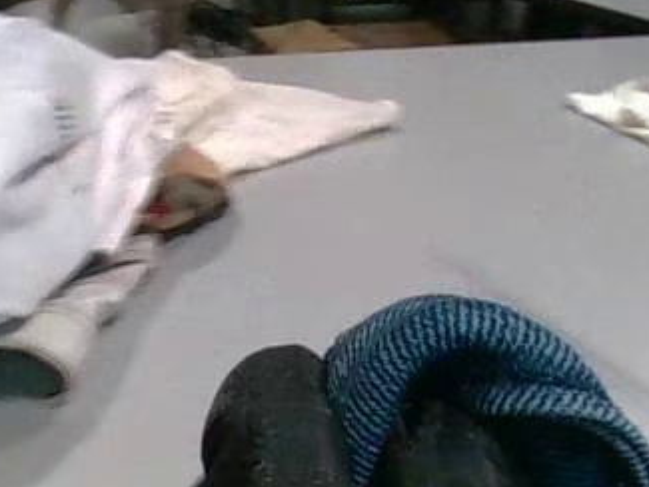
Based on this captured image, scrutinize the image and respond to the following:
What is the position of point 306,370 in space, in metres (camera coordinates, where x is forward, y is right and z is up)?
(0.081, -0.002, -0.013)

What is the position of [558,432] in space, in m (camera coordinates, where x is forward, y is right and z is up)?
(0.080, 0.023, -0.019)

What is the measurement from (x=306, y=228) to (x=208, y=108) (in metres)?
0.20

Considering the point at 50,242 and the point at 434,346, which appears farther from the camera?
the point at 50,242

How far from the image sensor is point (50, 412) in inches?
12.62

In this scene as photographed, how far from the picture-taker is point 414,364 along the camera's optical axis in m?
0.08

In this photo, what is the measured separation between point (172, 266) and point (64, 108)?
9.9cm

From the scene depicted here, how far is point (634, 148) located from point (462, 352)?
1.960 ft

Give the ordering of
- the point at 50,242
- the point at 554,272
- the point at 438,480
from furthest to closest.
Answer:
the point at 554,272
the point at 50,242
the point at 438,480

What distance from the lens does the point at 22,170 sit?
345 mm

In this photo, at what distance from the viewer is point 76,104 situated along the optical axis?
41.8 cm

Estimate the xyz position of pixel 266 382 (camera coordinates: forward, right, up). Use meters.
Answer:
(0.078, -0.006, -0.014)

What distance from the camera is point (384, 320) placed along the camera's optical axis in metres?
0.08

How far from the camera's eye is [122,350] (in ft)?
1.20

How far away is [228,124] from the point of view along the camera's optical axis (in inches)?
24.81

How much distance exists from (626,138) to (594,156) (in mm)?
54

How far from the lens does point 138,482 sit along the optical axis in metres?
0.29

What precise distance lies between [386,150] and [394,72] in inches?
9.61

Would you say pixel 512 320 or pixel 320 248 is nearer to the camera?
pixel 512 320

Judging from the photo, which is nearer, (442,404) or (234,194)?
(442,404)

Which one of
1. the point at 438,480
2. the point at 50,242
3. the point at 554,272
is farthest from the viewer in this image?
the point at 554,272

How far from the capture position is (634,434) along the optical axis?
0.266 feet

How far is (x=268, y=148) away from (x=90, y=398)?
304mm
